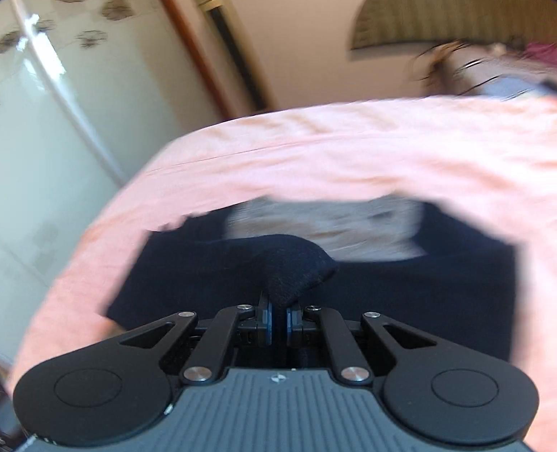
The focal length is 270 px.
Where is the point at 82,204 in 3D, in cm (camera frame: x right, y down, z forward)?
(-61.8, -7.4, 68.0)

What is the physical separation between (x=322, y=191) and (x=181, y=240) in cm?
18.3

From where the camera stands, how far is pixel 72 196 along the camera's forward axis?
0.646 meters

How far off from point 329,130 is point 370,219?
0.214 m

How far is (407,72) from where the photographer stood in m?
0.929

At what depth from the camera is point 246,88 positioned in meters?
1.026

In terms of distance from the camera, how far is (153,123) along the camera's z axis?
0.977m

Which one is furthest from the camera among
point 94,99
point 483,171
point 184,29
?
point 184,29

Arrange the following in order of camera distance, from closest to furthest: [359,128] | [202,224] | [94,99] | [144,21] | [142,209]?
[202,224] < [359,128] < [142,209] < [94,99] < [144,21]

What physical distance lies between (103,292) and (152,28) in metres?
1.232

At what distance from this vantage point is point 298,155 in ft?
1.252

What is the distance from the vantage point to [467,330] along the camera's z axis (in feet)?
0.438

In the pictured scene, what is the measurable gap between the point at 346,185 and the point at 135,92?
1.008m

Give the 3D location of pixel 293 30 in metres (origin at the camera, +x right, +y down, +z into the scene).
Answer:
(0.068, -0.861, 0.948)

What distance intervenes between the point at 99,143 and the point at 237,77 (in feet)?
2.011

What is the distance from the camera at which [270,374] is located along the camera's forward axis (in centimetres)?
5.6

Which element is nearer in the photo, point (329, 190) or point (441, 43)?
point (329, 190)

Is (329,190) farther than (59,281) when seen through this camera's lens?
No

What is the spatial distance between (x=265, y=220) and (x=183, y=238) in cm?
10.9

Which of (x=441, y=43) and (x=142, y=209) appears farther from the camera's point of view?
(x=441, y=43)

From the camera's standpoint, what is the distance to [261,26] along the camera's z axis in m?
0.966

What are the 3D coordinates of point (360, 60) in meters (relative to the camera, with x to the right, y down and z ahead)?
(0.355, -0.724, 0.967)

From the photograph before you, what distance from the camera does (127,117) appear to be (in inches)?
33.43
